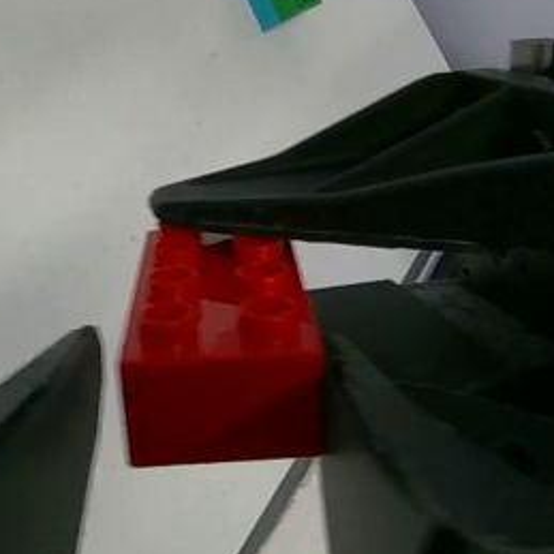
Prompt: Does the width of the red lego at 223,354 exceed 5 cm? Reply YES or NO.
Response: NO

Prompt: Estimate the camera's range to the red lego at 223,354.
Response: 12.9 cm

